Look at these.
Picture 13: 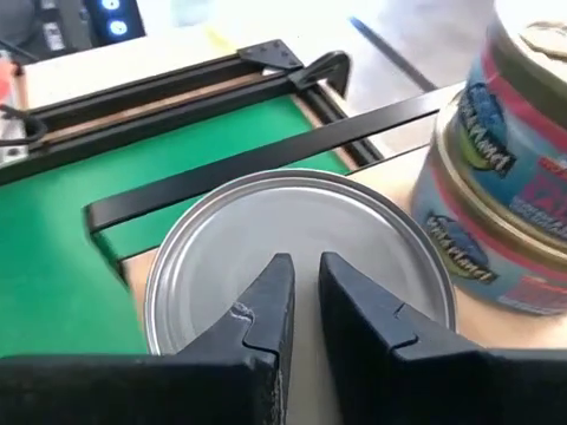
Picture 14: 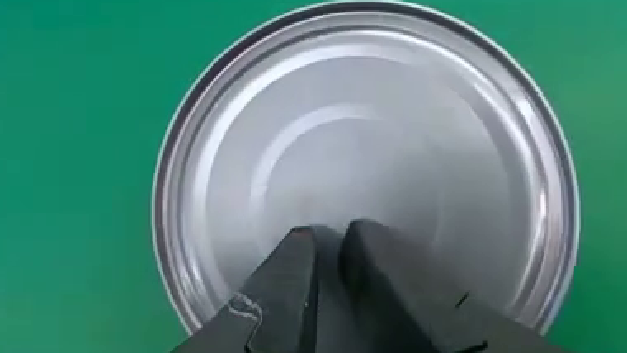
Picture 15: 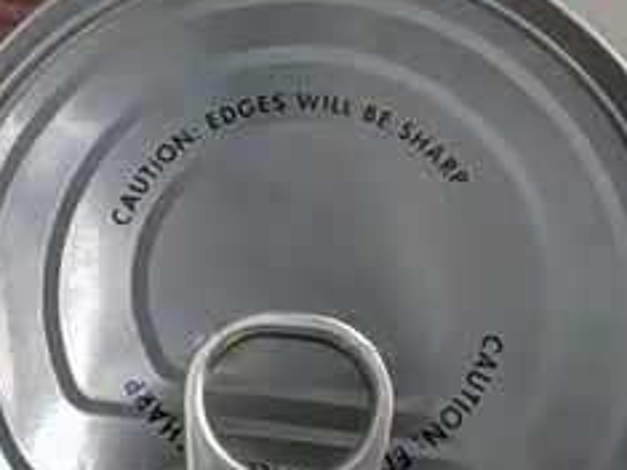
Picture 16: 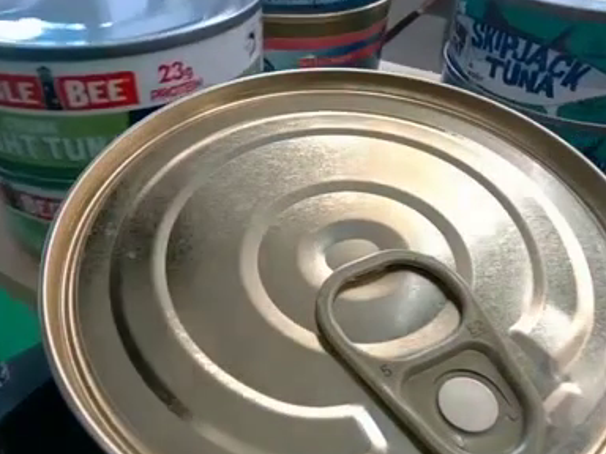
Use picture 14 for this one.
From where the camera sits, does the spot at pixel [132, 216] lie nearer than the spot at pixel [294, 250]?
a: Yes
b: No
b
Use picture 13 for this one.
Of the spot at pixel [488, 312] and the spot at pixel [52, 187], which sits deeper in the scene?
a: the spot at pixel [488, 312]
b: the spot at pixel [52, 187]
b
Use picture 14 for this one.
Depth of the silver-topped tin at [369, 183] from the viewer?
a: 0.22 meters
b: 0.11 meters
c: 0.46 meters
b
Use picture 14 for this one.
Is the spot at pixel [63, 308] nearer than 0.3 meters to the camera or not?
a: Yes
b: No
a
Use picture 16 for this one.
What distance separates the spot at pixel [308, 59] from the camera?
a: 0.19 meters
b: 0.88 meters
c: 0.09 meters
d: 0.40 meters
a
